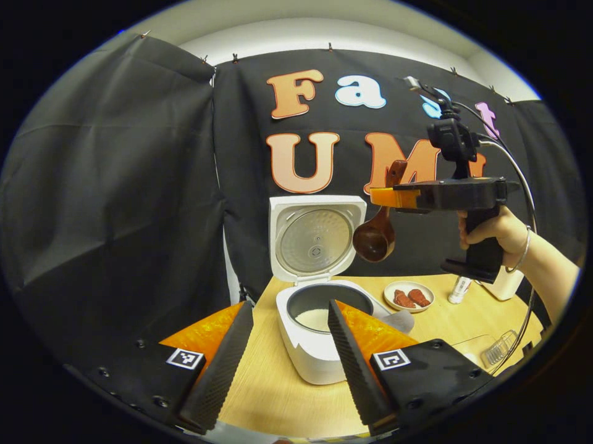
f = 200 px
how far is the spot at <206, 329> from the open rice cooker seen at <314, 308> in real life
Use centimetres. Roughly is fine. around 49 cm
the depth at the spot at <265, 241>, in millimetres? around 992 mm
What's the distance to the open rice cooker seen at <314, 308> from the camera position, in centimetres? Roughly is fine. around 53 cm
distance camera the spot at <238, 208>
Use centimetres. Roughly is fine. around 94 cm
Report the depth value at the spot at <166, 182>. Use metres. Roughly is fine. around 0.58 m
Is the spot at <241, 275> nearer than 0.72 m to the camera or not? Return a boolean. false
